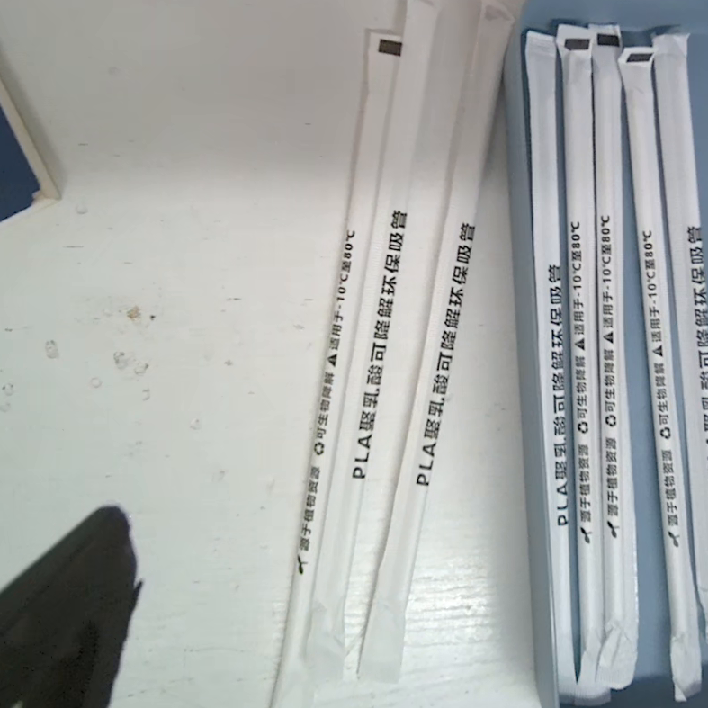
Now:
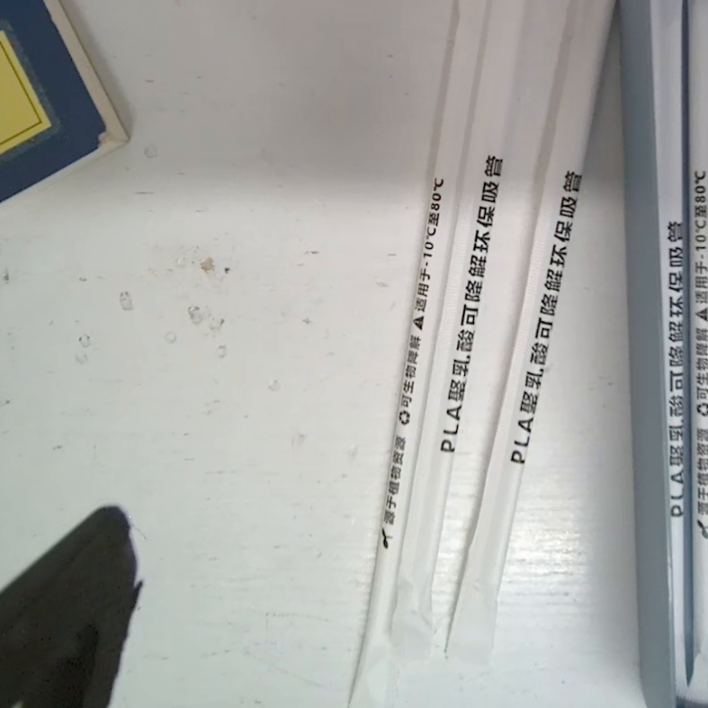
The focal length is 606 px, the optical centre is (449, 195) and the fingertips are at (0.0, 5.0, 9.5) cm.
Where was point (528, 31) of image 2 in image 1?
[428, 104]
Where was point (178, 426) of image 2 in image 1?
[100, 469]
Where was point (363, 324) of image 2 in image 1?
[281, 364]
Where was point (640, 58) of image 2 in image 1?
[521, 128]
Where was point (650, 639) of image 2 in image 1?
[540, 641]
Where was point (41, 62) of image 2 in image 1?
out of view
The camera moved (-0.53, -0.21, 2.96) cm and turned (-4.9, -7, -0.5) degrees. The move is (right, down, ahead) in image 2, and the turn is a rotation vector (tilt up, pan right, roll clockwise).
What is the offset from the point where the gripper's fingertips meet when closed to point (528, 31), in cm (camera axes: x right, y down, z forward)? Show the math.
In image 1: (428, 104)
Lens distortion: small
With the camera's turn undone = (428, 104) rotated by (4.9, 7, 0.5) degrees = (504, 50)
Disparity in x = 504 − 528 = -24 px
Pixels from centre = 504 − 449 = 55 px
Depth = (focal length × move right − pixels from centre × move ahead) ÷ disparity = (606 × (-0.53) − 55 × 2.96) ÷ (-24) = (-321.18 − 162.8) ÷ (-24) = -483.98 ÷ (-24) = 20.2 cm
Right of the camera ≈ 2.6 cm
Down from the camera ≈ -5.1 cm
From the fingertips = (right, down, depth) − fingertips = (2.6, -5.1, 20.2) − (0.0, 5.0, 9.5) = (2.6, -10.1, 10.7) cm
Would the fingertips close on that exact spot? no
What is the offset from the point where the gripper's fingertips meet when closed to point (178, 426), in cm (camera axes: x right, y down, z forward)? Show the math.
In image 1: (100, 469)
Lens distortion: small, but non-square pixels can throw off triangulation
Depth ≈ 19.3 cm
Right of the camera ≈ -8.7 cm
Down from the camera ≈ 6.9 cm
From the fingertips = (right, down, depth) − fingertips = (-8.7, 6.9, 19.3) − (0.0, 5.0, 9.5) = (-8.7, 1.9, 9.8) cm
Would the fingertips close on that exact spot? no
